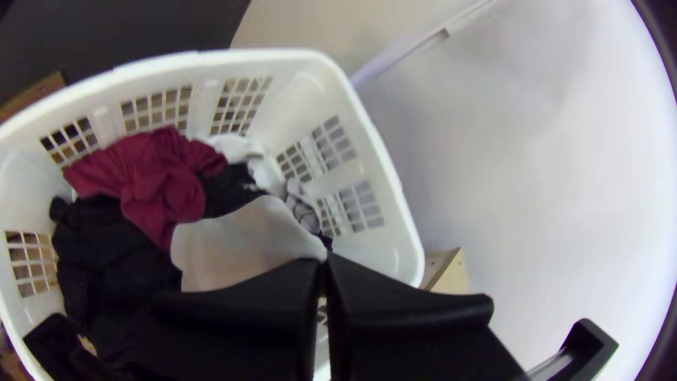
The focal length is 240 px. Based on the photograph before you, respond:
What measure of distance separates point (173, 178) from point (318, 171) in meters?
0.259

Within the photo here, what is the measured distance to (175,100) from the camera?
10.29 inches

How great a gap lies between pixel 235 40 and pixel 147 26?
0.390m

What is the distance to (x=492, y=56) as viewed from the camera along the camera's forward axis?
0.301m

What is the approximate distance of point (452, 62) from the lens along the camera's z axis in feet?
1.198

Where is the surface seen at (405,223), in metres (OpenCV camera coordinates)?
(0.131, 0.044, 0.360)

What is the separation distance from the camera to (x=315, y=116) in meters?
0.408

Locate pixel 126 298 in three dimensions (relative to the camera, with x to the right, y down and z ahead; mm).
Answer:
(-261, 139, 225)

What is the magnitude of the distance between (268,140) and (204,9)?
25.03 inches

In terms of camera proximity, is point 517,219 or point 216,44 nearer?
point 517,219

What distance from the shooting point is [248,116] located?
1.327ft

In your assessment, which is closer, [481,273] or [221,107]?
[221,107]

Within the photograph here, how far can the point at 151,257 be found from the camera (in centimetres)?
25.3

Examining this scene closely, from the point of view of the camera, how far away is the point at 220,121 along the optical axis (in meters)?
0.376

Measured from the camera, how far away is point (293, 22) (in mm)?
577

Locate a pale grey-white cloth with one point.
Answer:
[244,244]

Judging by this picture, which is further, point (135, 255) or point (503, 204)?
point (503, 204)
